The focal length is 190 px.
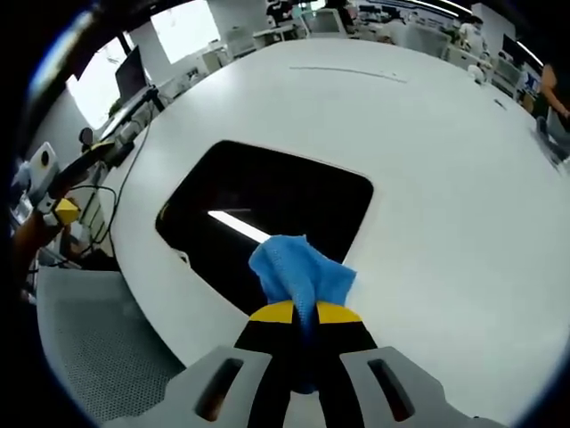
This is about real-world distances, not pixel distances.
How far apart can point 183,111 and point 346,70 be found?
44.4cm

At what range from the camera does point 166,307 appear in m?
0.15

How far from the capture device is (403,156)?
18.1cm

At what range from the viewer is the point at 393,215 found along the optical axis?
0.15 meters

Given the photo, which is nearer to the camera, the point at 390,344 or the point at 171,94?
the point at 390,344

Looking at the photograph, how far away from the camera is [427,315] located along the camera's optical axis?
106mm

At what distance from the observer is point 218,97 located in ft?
1.21

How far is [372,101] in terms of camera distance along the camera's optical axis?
24.6cm

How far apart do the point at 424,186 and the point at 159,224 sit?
312 millimetres

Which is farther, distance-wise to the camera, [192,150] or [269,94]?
[269,94]

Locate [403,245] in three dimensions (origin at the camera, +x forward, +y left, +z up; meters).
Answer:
(0.137, -0.088, -0.023)

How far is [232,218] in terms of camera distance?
176 mm

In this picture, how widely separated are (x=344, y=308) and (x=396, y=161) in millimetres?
163

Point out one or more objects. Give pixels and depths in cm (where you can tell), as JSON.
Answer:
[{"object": "mirror", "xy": [267, 218]}, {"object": "tabletop", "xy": [446, 178], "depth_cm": 15.7}, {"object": "chair seat", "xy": [98, 348]}, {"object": "cleaning cloth", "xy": [301, 275], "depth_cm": 10.9}]

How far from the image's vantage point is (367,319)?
11.7 cm

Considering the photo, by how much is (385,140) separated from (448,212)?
113 millimetres

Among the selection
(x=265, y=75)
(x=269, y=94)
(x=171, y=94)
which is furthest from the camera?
(x=171, y=94)

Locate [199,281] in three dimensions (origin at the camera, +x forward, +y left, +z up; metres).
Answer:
(0.154, 0.092, -0.060)
